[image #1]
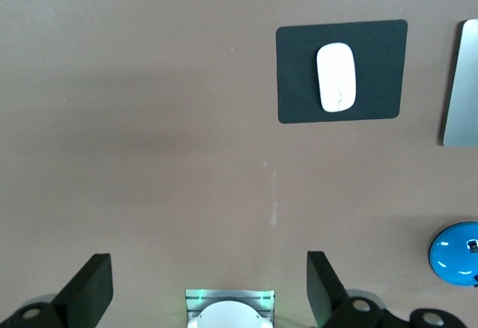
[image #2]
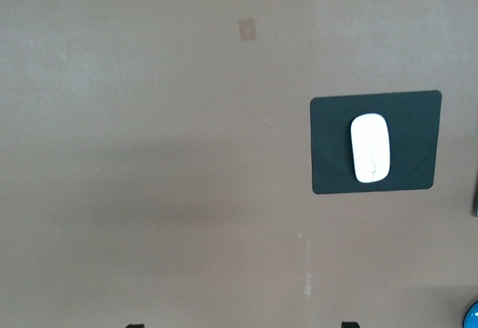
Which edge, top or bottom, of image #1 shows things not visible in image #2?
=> Bottom.
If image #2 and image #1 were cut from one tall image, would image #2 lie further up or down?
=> Up.
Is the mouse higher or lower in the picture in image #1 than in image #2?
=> Higher.
